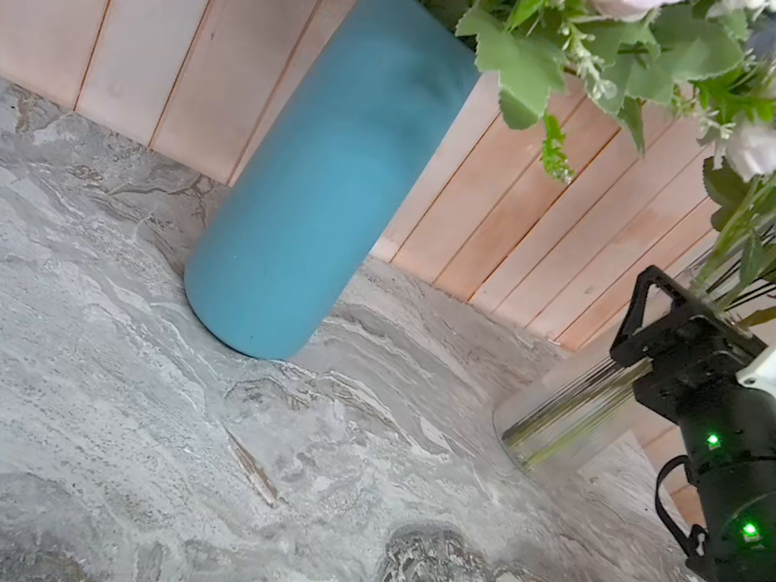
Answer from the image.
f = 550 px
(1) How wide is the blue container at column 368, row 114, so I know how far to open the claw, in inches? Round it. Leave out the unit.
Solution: 3
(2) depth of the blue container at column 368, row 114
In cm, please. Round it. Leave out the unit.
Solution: 28
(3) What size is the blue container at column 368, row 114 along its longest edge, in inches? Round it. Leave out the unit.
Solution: 8
